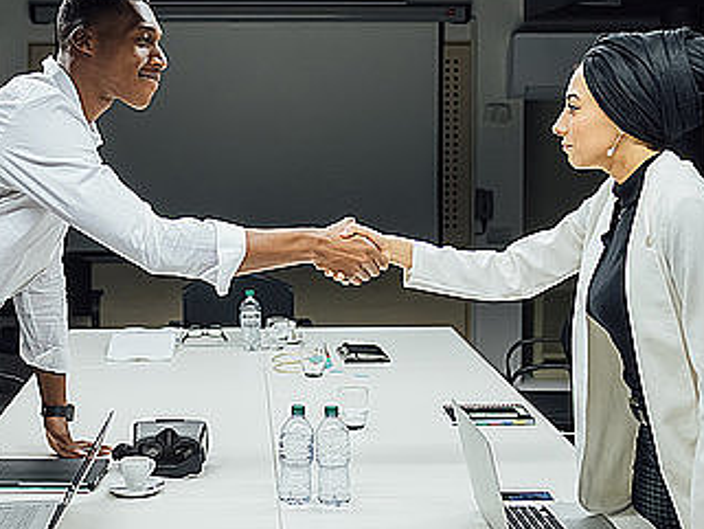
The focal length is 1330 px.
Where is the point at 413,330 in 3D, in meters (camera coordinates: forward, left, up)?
(5.99, -0.27, -0.29)

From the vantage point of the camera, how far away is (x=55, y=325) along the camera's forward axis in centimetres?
366

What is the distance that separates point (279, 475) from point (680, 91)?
50.4 inches

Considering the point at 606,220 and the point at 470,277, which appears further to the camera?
the point at 470,277

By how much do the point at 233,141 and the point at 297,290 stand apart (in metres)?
1.12

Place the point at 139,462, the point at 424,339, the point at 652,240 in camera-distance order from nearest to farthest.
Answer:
the point at 652,240 → the point at 139,462 → the point at 424,339

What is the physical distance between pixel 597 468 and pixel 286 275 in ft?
19.7

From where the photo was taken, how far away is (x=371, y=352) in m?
5.22

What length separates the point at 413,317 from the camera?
8.79 metres

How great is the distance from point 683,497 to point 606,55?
3.00ft

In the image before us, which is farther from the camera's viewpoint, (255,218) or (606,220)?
(255,218)

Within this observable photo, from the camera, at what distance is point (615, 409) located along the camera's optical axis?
2.89 meters

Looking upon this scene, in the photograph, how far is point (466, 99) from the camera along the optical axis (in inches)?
337

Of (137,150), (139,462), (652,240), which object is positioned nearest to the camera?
(652,240)

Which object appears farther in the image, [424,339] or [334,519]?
[424,339]

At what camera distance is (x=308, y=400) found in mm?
4299

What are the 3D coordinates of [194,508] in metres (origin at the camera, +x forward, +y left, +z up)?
(3.06, 0.36, -0.56)

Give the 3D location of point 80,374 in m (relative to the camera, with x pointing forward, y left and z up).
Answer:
(4.74, 0.97, -0.39)

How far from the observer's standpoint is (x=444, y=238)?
28.3 ft

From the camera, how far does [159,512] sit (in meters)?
3.02

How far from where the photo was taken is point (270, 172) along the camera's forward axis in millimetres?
8484

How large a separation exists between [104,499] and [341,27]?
18.6ft

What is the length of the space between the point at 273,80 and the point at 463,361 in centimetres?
371
